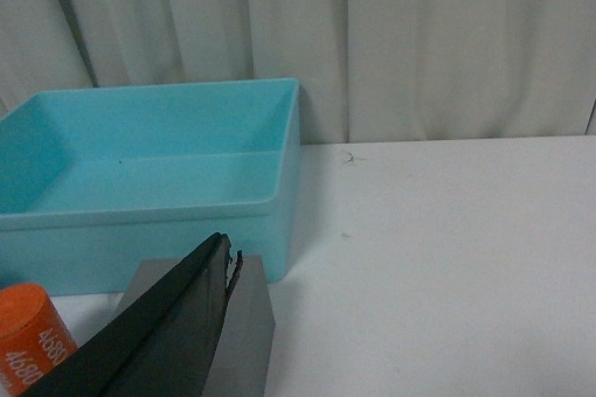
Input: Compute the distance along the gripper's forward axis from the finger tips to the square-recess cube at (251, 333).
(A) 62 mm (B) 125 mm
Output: (B) 125 mm
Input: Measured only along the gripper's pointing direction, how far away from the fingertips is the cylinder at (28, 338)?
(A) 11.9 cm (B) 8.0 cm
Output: (A) 11.9 cm
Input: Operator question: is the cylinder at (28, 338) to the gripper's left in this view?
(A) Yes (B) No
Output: (A) Yes
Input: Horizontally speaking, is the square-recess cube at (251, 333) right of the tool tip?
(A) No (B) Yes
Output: (A) No
